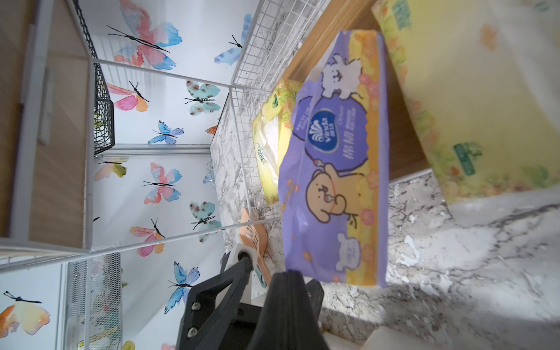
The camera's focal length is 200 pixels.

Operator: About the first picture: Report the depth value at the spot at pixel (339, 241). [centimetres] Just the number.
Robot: 9
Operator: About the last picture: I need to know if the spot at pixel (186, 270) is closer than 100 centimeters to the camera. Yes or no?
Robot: yes
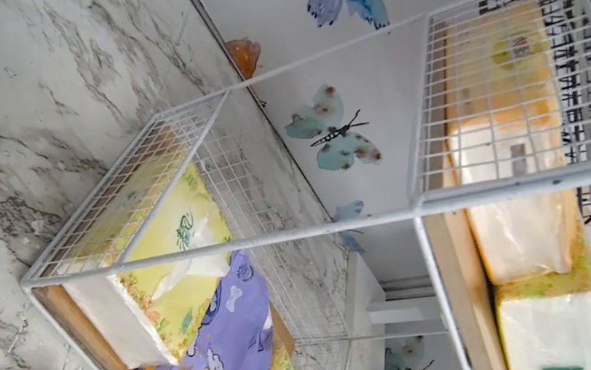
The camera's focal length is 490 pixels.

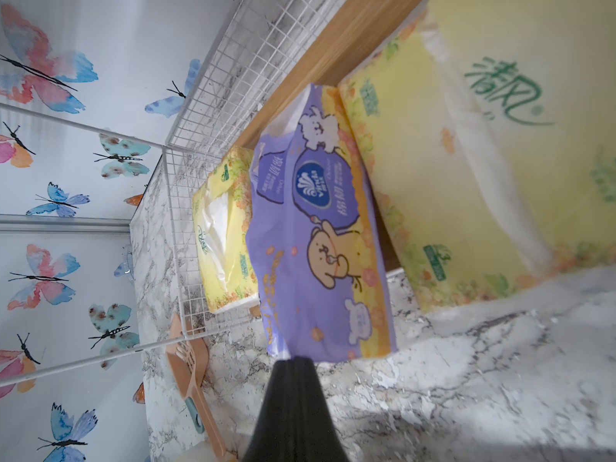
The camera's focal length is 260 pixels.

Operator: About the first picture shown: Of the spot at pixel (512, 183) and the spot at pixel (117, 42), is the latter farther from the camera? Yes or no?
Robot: yes
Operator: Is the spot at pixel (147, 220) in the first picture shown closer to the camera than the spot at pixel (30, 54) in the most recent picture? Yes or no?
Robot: no
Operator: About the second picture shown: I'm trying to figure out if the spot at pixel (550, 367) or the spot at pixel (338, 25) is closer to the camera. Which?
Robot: spot at pixel (550, 367)
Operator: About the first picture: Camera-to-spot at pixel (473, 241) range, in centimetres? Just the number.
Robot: 14
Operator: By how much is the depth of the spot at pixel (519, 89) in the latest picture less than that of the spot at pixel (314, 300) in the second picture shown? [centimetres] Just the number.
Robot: 57
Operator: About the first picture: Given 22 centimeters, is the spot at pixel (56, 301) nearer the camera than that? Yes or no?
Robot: no
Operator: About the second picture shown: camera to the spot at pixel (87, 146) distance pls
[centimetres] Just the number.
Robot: 36
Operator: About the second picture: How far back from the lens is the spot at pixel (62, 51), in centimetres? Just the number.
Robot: 35
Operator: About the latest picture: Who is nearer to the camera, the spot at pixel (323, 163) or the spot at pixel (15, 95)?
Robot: spot at pixel (323, 163)
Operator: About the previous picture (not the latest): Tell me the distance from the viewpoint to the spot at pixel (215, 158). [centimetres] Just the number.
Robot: 51
